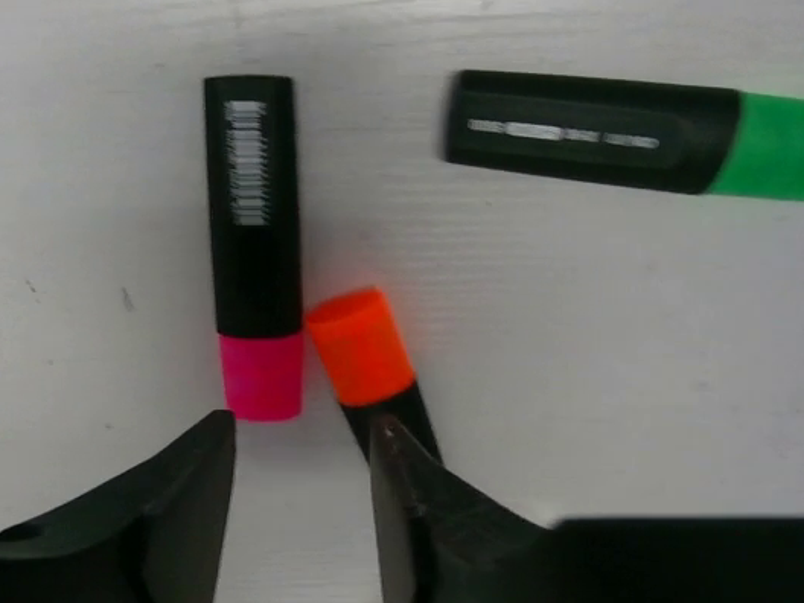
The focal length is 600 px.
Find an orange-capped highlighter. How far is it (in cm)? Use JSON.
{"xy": [352, 326], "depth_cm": 18.1}
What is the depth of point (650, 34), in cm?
15.5
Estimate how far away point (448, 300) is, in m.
0.194
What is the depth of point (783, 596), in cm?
3.1
